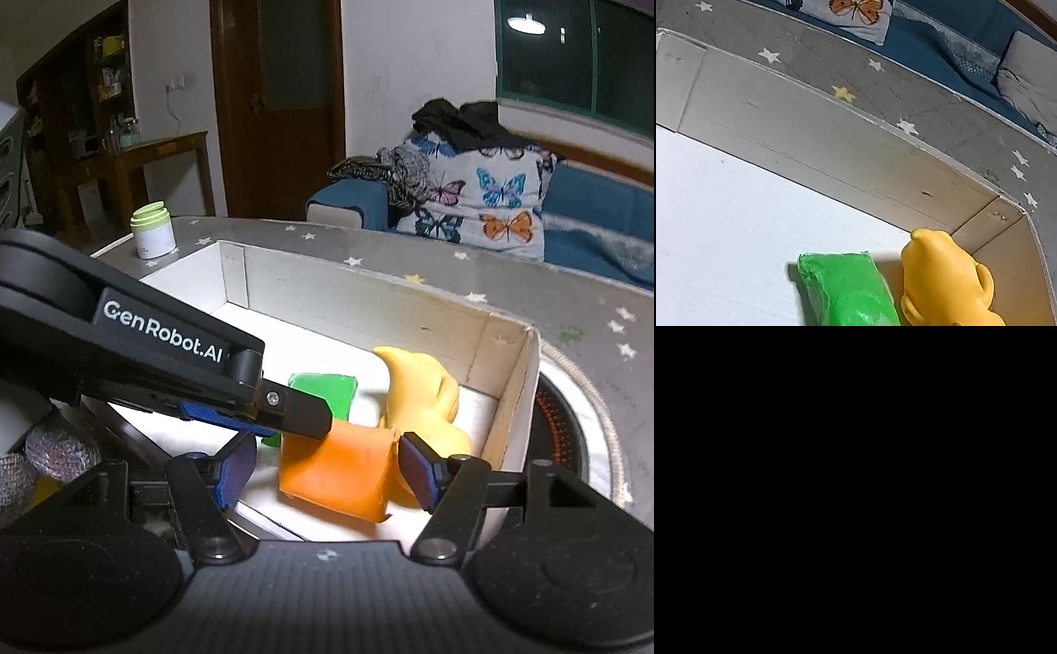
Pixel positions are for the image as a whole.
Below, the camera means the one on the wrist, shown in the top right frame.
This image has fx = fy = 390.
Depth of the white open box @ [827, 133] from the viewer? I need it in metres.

approximately 0.234 metres

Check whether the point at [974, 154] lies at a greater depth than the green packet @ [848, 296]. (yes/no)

yes

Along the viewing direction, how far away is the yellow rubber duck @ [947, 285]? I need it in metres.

approximately 0.204 metres

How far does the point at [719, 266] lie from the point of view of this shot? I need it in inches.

approximately 7.5 inches

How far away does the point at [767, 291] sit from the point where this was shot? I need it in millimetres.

approximately 193 millimetres

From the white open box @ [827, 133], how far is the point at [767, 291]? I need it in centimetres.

approximately 9.8 centimetres

